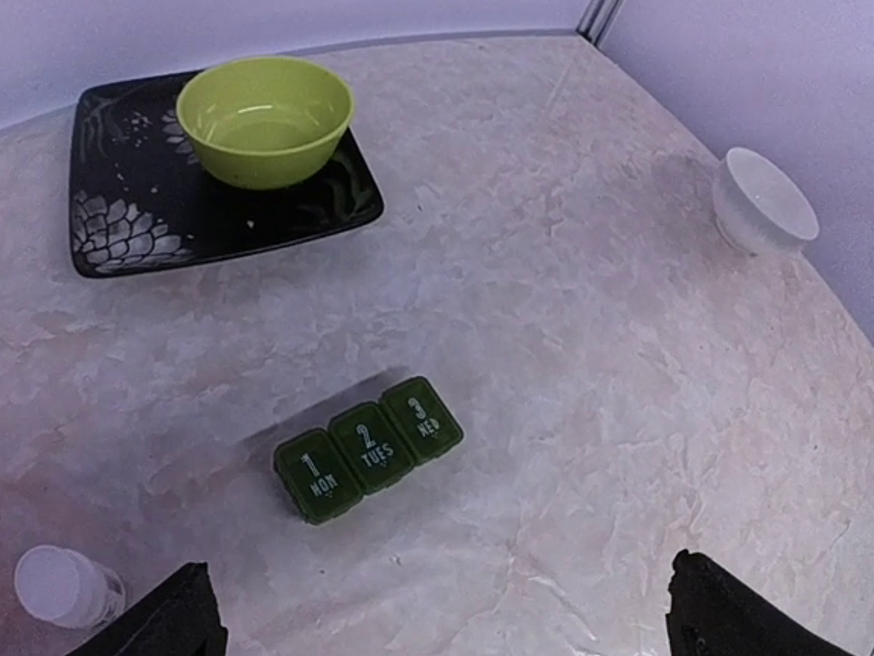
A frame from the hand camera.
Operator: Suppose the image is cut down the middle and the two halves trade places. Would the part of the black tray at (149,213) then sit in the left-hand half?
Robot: no
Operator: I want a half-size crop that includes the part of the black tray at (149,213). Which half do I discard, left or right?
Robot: right
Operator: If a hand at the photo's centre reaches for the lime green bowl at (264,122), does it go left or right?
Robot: left
